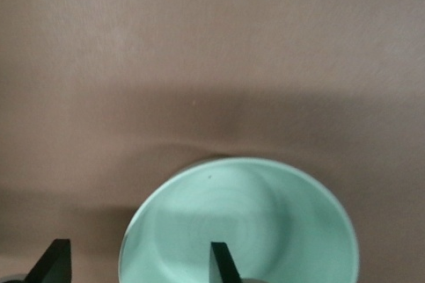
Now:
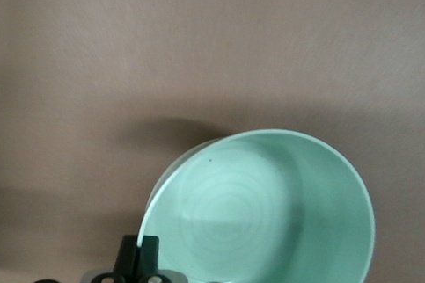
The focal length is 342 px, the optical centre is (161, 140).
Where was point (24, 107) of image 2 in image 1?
[14, 104]
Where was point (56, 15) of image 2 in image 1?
[43, 7]
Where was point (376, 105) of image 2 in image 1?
[377, 91]
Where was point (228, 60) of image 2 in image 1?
[223, 48]
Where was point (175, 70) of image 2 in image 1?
[168, 61]
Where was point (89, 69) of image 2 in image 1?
[79, 63]
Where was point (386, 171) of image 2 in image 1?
[388, 159]
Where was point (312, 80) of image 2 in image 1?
[311, 67]
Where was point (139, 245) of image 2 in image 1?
on the gripper
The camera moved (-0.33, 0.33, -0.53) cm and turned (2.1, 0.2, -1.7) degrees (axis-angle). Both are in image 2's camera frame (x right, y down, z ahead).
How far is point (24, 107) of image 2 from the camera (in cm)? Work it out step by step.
Match in image 1: (14, 104)
Lens distortion: small
Corrected for the turn = (14, 104) rotated by (-2.1, -0.2, 1.7) degrees = (14, 112)
Shift in x = 14 - 24 = -10 px
Pixels from centre = 14 - 161 = -147 px
Depth = (focal length × move right - pixels from centre × move ahead) / shift = (342 × (-0.33) - (-147) × (-0.53)) / (-10) = (-112.86 - 77.91) / (-10) = -190.77 / (-10) = 19.1 cm
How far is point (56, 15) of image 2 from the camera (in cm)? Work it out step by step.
Match in image 1: (43, 7)
Lens distortion: small
Corrected for the turn = (43, 7) rotated by (-2.1, -0.2, 1.7) degrees = (47, 18)
Shift in x = 47 - 56 = -9 px, too small to triangulate
Depth ≈ 19.0 cm
